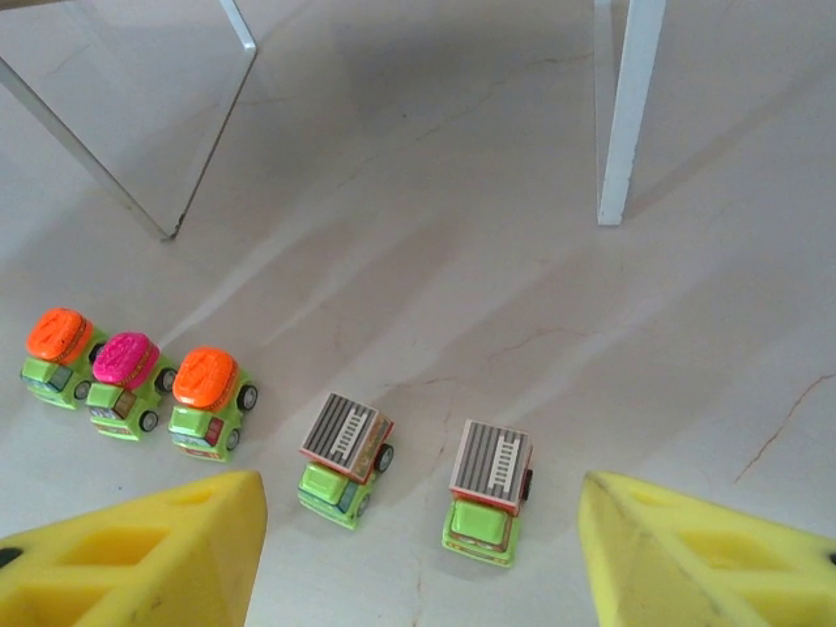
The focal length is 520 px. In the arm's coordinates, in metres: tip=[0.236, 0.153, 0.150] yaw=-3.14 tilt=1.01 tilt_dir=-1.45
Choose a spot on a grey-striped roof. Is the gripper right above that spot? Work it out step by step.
Grey-striped roof: at (489, 469)
Going straight down, the gripper lands at: (482, 558)
Gap right in the image ~ 0.006 m
Gap up in the image ~ 0.029 m
Image right, in the arm's axes = (cos(yaw), sin(yaw)) = (cos(-3.14), sin(-3.14)) = (-1.000, -0.002)
Image up, in the arm's axes = (-sin(yaw), cos(yaw)) = (0.002, -1.000)
Move = gap right * image right + gap up * image up = 0.006 * (-1.000, -0.002) + 0.029 * (0.002, -1.000) = (-0.006, -0.029) m
New position = tip + move = (0.236, 0.153) + (-0.006, -0.029) = (0.230, 0.124) m
Length of the move = sqrt((-0.006)**2 + (-0.029)**2) = 0.030 m
Lined up (within 0.02 m)? 0.030 >= 0.02, so no
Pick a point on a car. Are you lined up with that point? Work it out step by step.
Car: at (65, 342)
Going straight down, the gripper lands at: (482, 558)
Gap right in the image ~ -0.217 m
Gap up in the image ~ 0.106 m
Image right, in the arm's axes = (cos(yaw), sin(yaw)) = (cos(-3.14), sin(-3.14)) = (-1.000, -0.002)
Image up, in the arm's axes = (-sin(yaw), cos(yaw)) = (0.002, -1.000)
Move = gap right * image right + gap up * image up = -0.217 * (-1.000, -0.002) + 0.106 * (0.002, -1.000) = (0.217, -0.106) m
New position = tip + move = (0.236, 0.153) + (0.217, -0.106) = (0.453, 0.047) m
Length of the move = sqrt(0.217**2 + (-0.106)**2) = 0.242 m
Lined up (within 0.02 m)? 0.242 >= 0.02, so no
